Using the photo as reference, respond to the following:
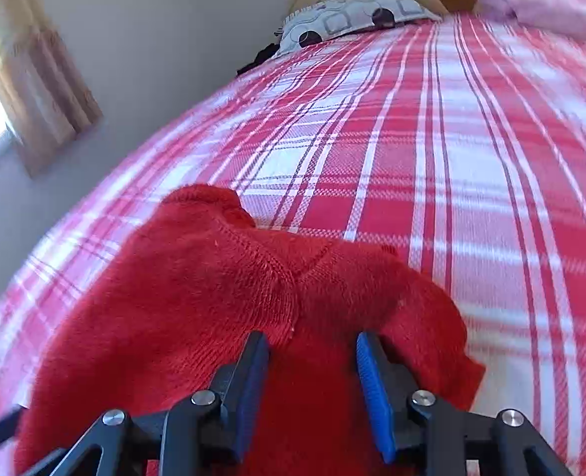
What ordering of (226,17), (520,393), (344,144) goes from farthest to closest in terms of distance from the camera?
(226,17) > (344,144) > (520,393)

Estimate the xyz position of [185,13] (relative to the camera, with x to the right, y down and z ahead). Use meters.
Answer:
(-0.579, -1.196, 1.226)

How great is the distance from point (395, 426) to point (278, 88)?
0.51 m

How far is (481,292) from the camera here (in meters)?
0.10

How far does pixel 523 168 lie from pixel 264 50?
147.1cm

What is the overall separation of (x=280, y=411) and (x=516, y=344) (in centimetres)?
8.9

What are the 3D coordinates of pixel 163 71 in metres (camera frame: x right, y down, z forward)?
(-0.623, -0.801, 1.215)

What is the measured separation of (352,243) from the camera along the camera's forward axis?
0.424 ft

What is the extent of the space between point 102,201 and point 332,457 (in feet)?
1.42

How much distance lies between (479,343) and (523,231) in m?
0.07

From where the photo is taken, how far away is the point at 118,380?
0.12 meters

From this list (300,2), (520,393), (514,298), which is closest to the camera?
(520,393)

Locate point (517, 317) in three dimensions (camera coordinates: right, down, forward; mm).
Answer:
(85, 29, 91)

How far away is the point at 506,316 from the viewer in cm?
9.3

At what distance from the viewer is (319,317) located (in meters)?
0.11

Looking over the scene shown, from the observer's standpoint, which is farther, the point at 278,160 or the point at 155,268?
the point at 278,160

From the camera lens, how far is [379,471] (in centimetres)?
7.4

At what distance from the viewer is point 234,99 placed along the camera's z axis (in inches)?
20.75

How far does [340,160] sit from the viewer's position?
210 mm

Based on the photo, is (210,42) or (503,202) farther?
(210,42)

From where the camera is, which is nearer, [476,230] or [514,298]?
[514,298]

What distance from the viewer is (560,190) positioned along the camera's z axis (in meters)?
0.12

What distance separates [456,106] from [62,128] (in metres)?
1.17
